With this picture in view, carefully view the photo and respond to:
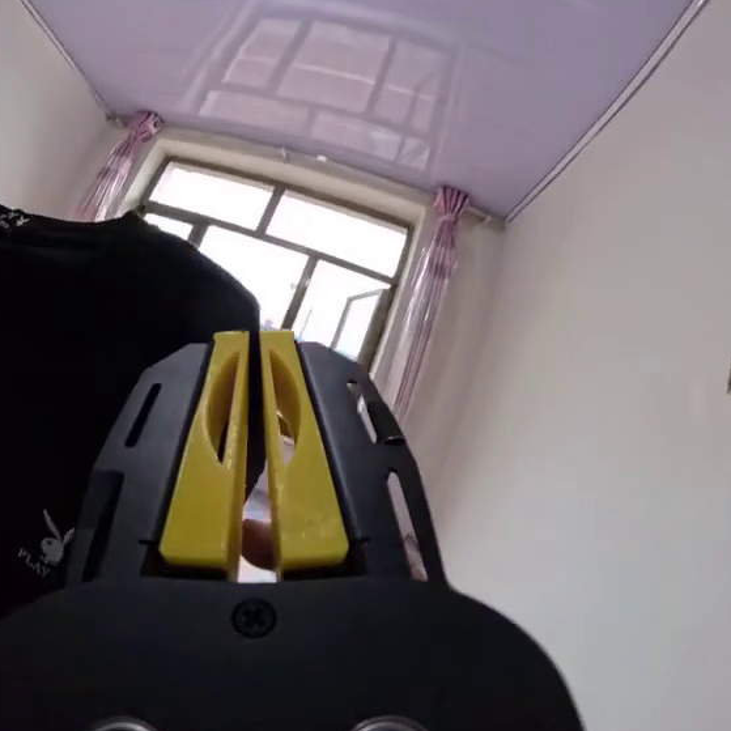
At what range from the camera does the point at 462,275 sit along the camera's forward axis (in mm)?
3520

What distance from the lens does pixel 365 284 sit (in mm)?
3831

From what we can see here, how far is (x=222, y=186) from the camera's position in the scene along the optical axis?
3.57m

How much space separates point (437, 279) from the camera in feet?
11.23

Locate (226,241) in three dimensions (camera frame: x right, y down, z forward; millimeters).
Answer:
(-1464, -1354, 3614)

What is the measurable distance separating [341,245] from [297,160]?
3.299 ft

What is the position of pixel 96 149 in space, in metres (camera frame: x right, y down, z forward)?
(-2.964, -2.515, 2.951)

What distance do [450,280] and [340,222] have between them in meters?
1.32

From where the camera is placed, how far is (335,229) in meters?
3.77

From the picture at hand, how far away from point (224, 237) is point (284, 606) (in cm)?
411.7

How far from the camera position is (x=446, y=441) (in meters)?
3.45

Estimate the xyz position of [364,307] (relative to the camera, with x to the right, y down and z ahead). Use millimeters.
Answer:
(-5, -598, 3840)

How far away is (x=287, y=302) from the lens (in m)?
3.72

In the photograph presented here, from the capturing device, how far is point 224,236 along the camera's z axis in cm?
360.8

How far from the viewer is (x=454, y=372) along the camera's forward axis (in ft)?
11.44

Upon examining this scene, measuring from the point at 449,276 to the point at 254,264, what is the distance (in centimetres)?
199.8
